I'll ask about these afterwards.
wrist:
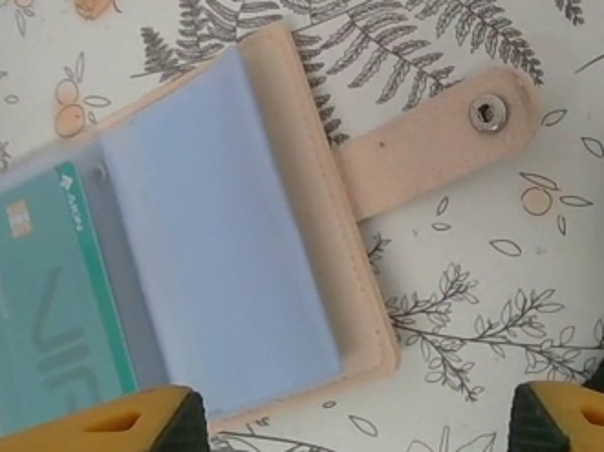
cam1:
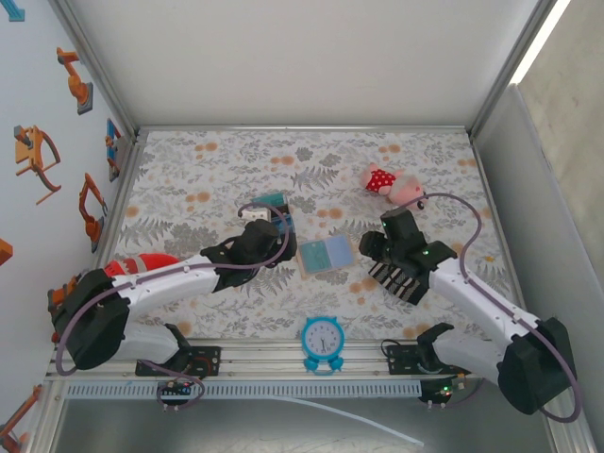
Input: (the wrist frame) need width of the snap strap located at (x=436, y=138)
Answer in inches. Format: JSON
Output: {"value_in": 0.9}
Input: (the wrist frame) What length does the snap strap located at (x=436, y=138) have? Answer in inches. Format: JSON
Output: {"value_in": 2.2}
